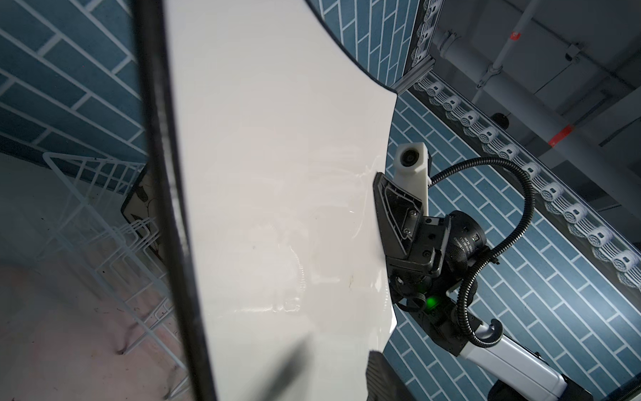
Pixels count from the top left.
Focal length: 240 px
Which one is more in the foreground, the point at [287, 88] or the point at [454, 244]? point at [287, 88]
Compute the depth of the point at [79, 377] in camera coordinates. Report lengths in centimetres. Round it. 23
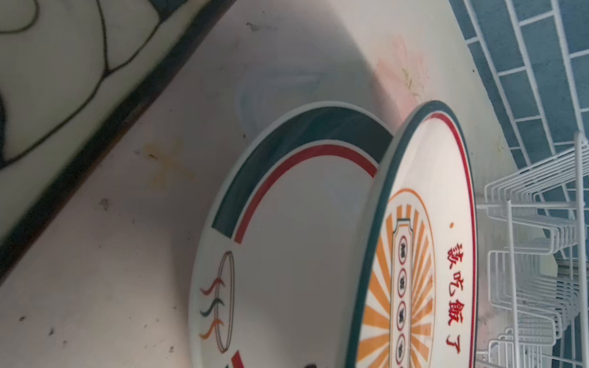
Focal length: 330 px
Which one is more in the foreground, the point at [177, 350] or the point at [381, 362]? point at [381, 362]
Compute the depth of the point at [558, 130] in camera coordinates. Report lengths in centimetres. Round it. 46
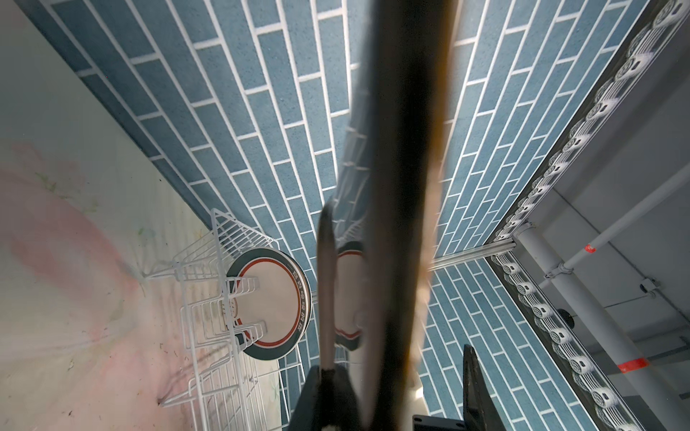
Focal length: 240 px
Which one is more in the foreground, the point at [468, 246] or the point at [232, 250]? point at [232, 250]
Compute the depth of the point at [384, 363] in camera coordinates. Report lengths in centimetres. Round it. 6
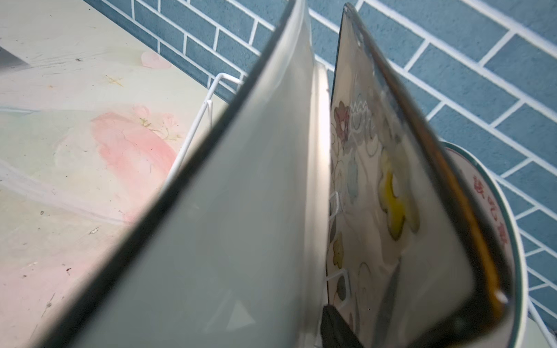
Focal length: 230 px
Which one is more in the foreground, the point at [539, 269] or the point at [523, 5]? point at [523, 5]
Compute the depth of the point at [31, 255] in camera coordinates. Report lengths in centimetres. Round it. 18
